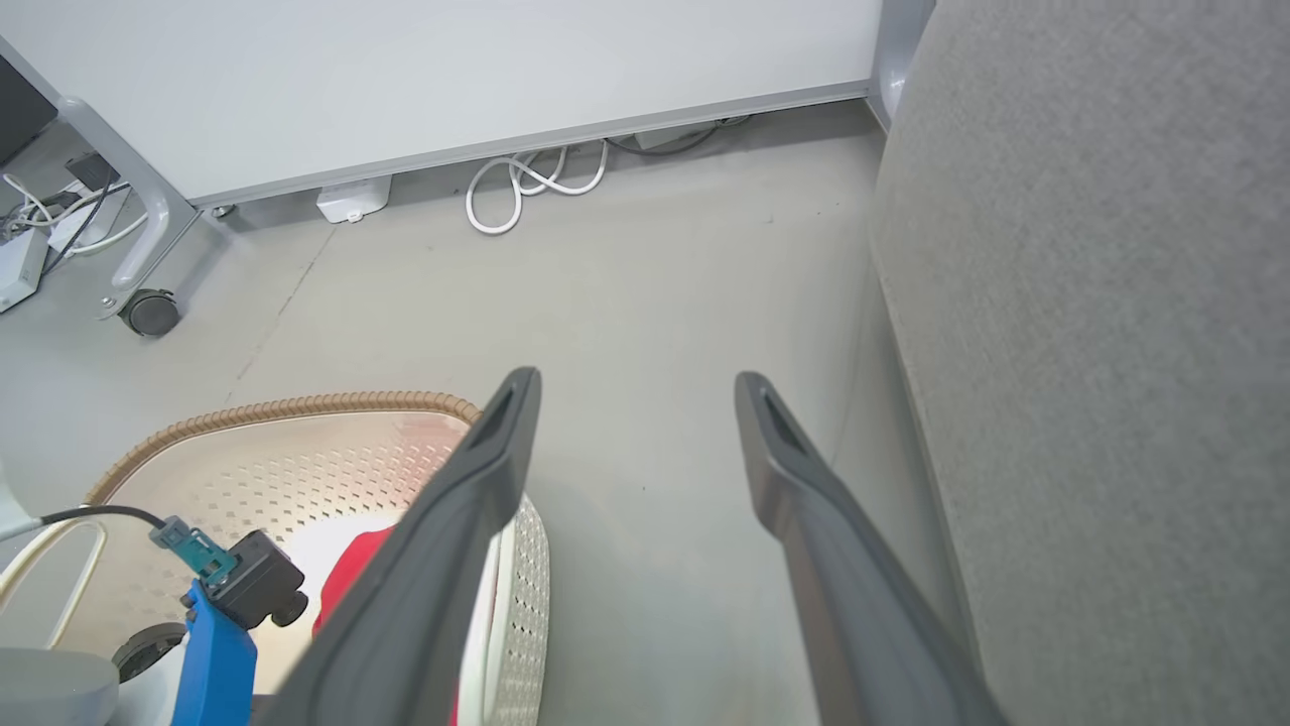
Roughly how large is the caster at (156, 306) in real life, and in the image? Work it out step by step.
Physical size ≈ 6.5 cm
Opposite edges: (134, 331), (169, 292)
Apparent size = √((169 − 134)² + (331 − 292)²) = 52 px
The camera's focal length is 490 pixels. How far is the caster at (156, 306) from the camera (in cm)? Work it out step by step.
Distance from the camera = focal length × physical size / apparent size = 490 × 6.5 / 52 = 61.2 cm
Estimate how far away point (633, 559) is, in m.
0.38
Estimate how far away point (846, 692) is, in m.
0.06
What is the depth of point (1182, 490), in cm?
10.9
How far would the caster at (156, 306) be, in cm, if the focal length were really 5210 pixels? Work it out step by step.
Distance from the camera = focal length × physical size / apparent size = 5210 × 6.5 / 52 = 651.2 cm
